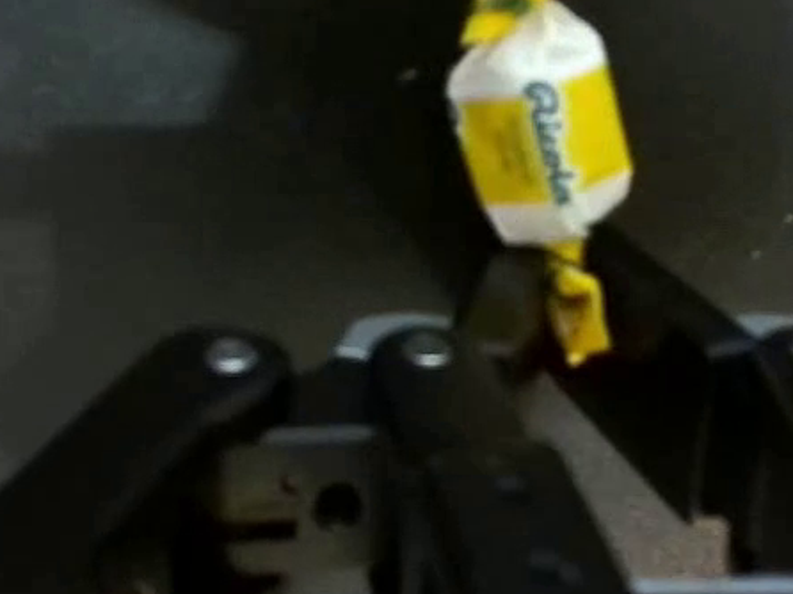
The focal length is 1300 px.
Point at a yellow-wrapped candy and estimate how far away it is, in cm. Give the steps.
Location: (534, 96)
Opposite edges: (467, 163), (622, 123)
Apparent span = sqrt((622 - 467)^2 + (163 - 123)^2) = 160 px
Real span ≈ 1.8 cm
Depth = focal length * real span / apparent span = 1300 * 1.8 / 160 = 14.6 cm
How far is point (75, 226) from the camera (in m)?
0.168
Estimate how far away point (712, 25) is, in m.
0.160
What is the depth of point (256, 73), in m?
0.162
